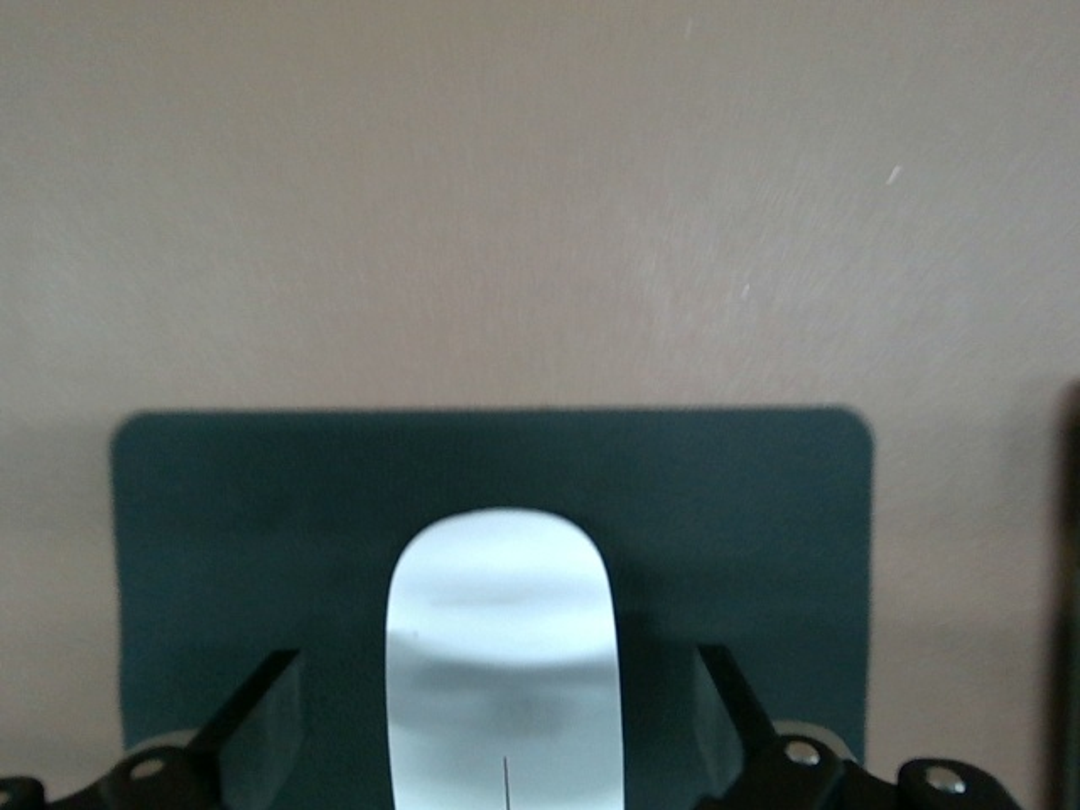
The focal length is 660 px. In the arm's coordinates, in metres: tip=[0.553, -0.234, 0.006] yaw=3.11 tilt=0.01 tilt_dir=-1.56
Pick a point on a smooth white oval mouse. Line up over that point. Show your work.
Smooth white oval mouse: at (502, 658)
Where the gripper would land: (504, 659)
Gap right in the image ~ 0.000 m
Gap up in the image ~ 0.000 m
Image right, in the arm's axes = (cos(yaw), sin(yaw)) = (cos(3.11), sin(3.11)) = (-1.000, 0.032)
Image up, in the arm's axes = (-sin(yaw), cos(yaw)) = (-0.032, -1.000)
Move = gap right * image right + gap up * image up = 0.000 * (-1.000, 0.032) + 0.000 * (-0.032, -1.000) = (0.000, 0.000) m
New position = tip + move = (0.553, -0.234) + (0.000, 0.000) = (0.553, -0.234) m
Distance to move = sqrt(0.000**2 + 0.000**2) = 0.000 m
Lined up before moving (within 0.02 m)? 0.000 < 0.02, so yes
